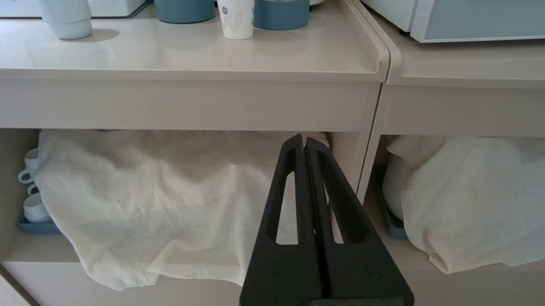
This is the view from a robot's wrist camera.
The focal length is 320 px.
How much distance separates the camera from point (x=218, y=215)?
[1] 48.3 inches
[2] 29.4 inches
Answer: 2
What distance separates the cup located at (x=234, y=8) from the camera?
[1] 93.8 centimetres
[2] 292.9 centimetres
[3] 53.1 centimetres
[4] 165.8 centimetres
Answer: 3
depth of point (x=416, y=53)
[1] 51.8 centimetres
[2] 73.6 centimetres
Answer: 1
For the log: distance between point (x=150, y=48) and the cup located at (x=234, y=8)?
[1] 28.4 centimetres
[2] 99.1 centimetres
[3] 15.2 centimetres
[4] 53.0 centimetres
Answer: 3
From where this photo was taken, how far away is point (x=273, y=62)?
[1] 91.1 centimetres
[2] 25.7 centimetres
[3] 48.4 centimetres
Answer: 3
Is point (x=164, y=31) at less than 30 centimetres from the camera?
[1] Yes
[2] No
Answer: 2
